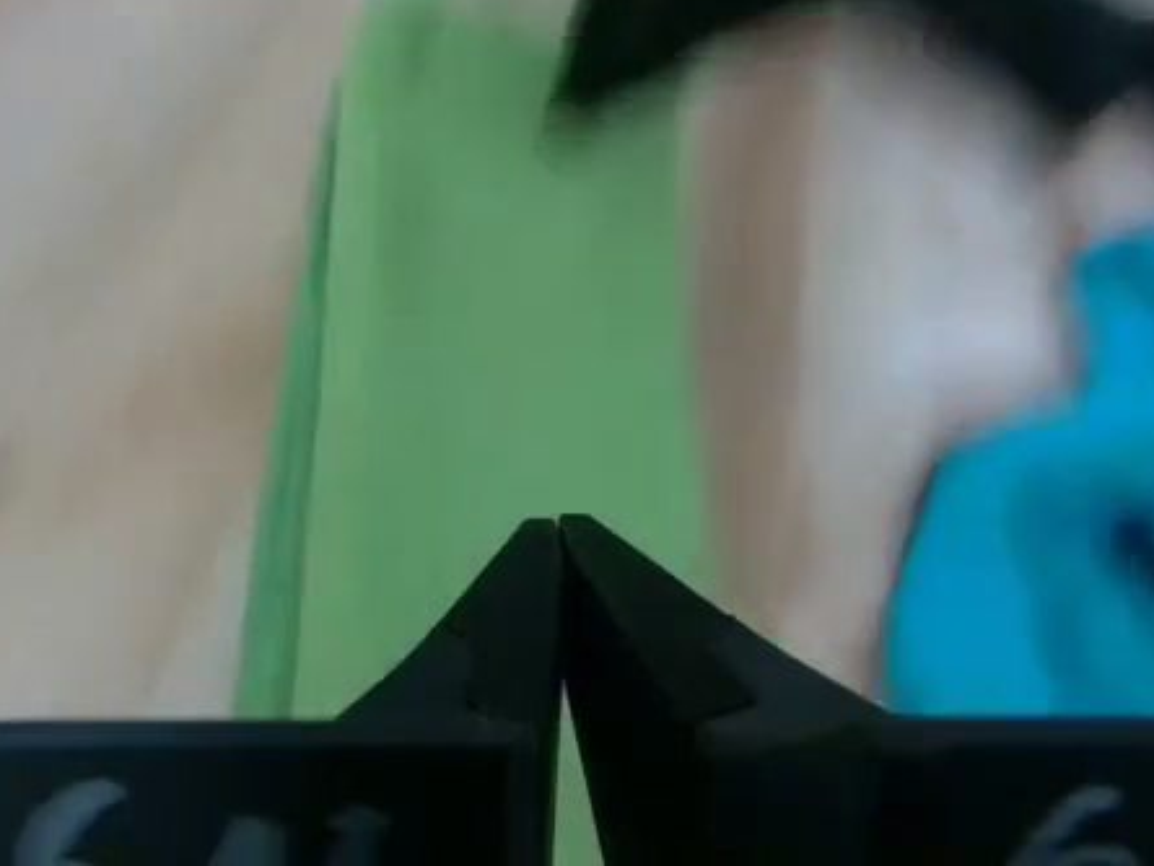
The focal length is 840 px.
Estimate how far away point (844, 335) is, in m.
0.244
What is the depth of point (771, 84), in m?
0.288
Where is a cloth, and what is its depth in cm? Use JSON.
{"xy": [1098, 595], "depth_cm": 21.0}
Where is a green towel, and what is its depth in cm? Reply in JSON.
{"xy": [494, 403], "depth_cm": 19.8}
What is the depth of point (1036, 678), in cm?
20.1
